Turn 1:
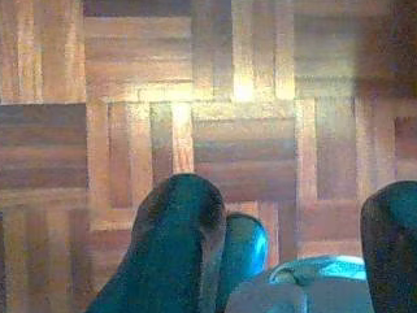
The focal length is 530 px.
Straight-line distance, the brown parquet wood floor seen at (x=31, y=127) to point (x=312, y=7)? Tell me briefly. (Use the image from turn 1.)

Approximately 35.1 cm.

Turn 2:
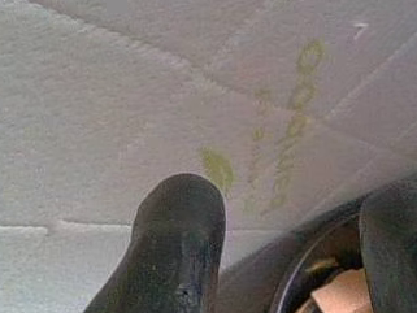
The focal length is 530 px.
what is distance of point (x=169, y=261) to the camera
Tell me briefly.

About 7.1 cm.

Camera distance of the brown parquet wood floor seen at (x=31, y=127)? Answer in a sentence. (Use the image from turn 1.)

I'd estimate 61.4 cm.

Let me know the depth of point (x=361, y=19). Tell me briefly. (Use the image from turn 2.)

22.3 cm.

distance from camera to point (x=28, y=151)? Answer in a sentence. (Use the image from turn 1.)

It's 61.3 cm away.

